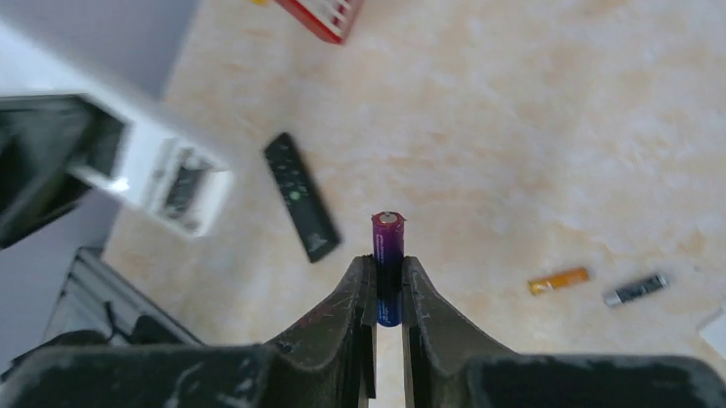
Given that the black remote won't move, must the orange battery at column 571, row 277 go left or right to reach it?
left

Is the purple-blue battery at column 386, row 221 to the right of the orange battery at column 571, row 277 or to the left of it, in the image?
left

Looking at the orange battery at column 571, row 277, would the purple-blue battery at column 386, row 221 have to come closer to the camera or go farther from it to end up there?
farther

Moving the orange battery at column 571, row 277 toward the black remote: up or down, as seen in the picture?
up

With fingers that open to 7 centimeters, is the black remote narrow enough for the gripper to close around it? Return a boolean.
True

